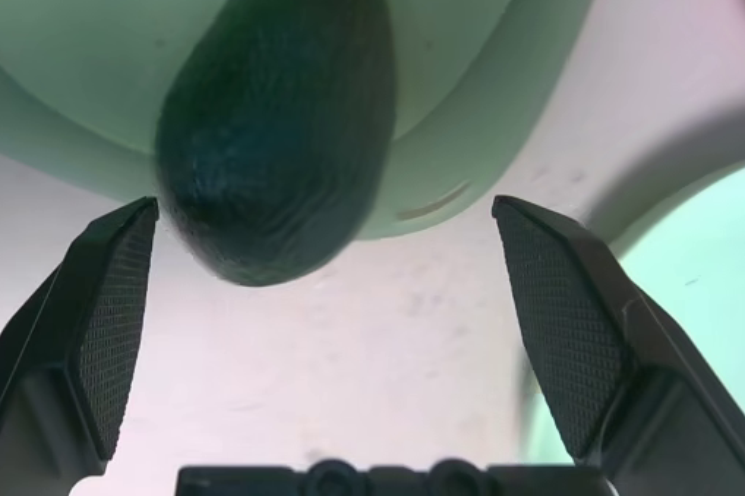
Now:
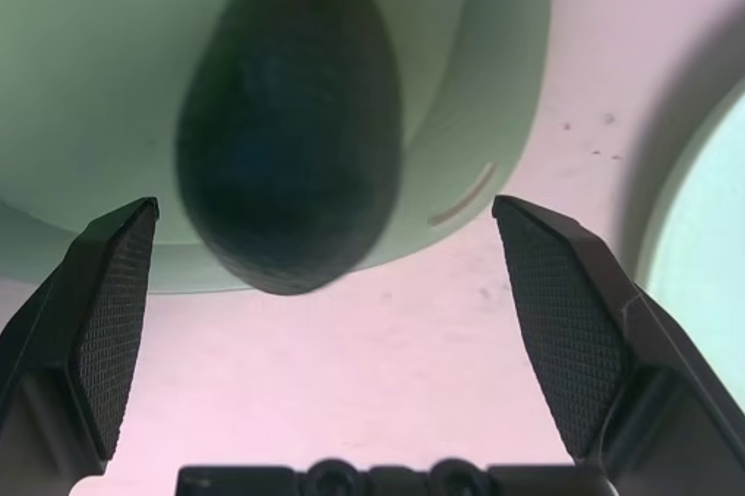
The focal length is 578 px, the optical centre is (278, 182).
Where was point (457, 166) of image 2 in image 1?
[438, 173]
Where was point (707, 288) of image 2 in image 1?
hidden
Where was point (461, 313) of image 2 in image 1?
[392, 312]
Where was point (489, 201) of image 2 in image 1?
[454, 215]
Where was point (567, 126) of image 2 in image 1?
[544, 169]
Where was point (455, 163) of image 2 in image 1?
[437, 169]
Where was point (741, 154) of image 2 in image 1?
[672, 242]
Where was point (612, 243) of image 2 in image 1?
hidden
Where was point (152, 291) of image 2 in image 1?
hidden
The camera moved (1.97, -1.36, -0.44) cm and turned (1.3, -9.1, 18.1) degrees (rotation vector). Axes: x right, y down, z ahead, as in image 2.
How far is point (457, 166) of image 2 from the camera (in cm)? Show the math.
Match in image 1: (438, 173)
Lens distortion: small
Corrected for the turn = (438, 173) rotated by (-1.3, 9.1, -18.1) degrees = (531, 119)
Disparity in x = 531 - 457 = 74 px
Pixels from centre = 531 - 278 = 253 px
Depth = (focal length · move right - pixels from centre · move ahead) / disparity = (578 · 1.97 - 253 · (-0.44)) / 74 = (1138.66 - (-111.32)) / 74 = 1249.98 / 74 = 16.9 cm
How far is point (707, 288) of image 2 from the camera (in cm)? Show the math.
Match in image 1: hidden, so can't triangulate
Estimated depth ≈ 17.8 cm
